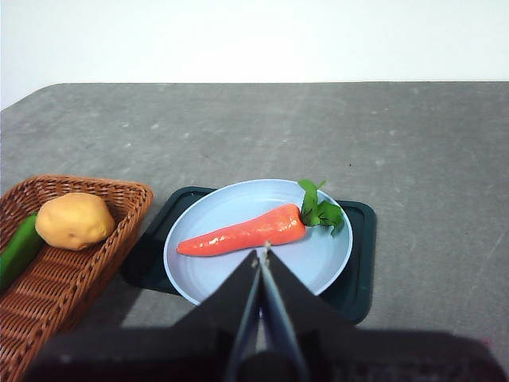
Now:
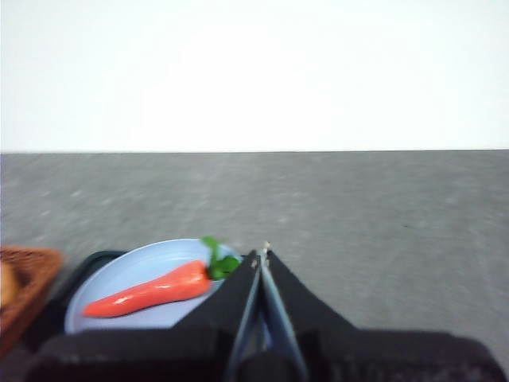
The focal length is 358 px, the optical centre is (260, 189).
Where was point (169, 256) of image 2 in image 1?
[257, 197]
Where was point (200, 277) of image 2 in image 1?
[296, 222]
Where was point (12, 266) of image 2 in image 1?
[104, 199]
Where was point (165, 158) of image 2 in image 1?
[241, 89]
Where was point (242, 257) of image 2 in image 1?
[337, 202]
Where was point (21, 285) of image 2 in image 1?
[116, 218]
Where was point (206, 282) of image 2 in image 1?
[302, 227]
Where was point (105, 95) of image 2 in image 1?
[179, 18]
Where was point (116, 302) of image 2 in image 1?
[210, 242]
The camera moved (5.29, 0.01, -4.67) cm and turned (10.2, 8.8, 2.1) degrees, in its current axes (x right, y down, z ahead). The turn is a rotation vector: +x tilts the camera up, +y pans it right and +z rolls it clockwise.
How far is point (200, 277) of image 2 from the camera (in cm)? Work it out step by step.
In image 1: (296, 222)
Lens distortion: small
Without the rotation = (296, 222) rotated by (-10.2, -8.8, -2.1) degrees = (243, 288)
Parallax in x = 243 - 200 = 43 px
Pixels from centre = 243 - 260 = -17 px
Depth = (focal length · move right - pixels from centre · move ahead) / parallax = (358 · 5.29 - (-17) · (-4.67)) / 43 = (1893.82 - 79.39) / 43 = 1814.43 / 43 = 42.2 cm
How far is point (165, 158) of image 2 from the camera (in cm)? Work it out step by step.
In image 1: (241, 89)
Lens distortion: small
Without the rotation = (241, 89) rotated by (-10.2, -8.8, -2.1) degrees = (184, 156)
Parallax in x = 184 - 165 = 19 px
Pixels from centre = 184 - 260 = -76 px
Depth = (focal length · move right - pixels from centre · move ahead) / parallax = (358 · 5.29 - (-76) · (-4.67)) / 19 = (1893.82 - 354.92) / 19 = 1538.9 / 19 = 81.0 cm
